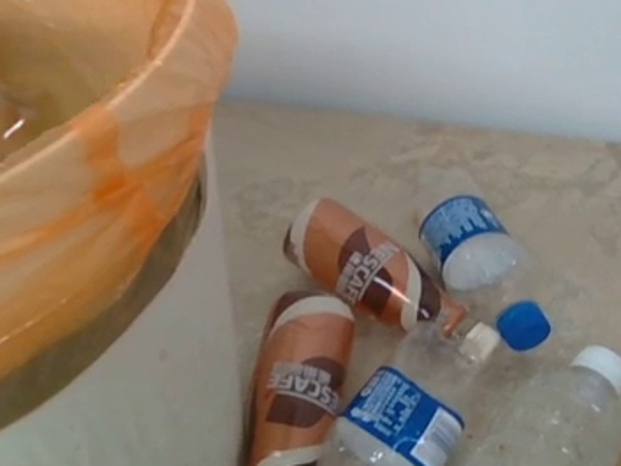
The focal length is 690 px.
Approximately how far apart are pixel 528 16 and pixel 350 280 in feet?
0.985

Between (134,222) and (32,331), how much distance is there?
0.044m

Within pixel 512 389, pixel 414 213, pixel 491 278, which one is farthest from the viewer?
pixel 414 213

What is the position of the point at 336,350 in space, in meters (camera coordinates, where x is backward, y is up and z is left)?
(-0.436, -0.073, -0.016)

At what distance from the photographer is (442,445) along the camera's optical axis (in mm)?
405

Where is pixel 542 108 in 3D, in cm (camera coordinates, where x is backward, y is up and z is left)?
(-66.2, 11.8, -21.7)

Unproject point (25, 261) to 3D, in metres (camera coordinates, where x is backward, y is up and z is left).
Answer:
(-0.185, -0.008, 0.078)

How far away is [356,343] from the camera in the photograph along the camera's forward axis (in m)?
0.480

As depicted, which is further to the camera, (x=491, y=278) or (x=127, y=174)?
(x=491, y=278)

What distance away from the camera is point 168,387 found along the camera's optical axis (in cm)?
28.4

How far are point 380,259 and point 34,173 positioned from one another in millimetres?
329

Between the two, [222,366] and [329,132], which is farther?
[329,132]

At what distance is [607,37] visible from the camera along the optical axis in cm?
59.8

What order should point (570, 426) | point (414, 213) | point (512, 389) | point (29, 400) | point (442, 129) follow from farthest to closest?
point (442, 129)
point (414, 213)
point (512, 389)
point (570, 426)
point (29, 400)

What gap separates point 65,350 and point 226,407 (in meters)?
0.149

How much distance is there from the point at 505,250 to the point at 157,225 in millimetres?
331

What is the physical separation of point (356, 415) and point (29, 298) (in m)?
0.256

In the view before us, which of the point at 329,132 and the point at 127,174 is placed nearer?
the point at 127,174

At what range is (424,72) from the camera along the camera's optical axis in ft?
2.218

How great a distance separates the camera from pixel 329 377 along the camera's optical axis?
1.387 ft

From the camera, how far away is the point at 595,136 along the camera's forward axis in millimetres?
663

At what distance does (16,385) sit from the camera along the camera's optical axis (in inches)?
8.35

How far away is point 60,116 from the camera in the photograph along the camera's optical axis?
1.337 feet
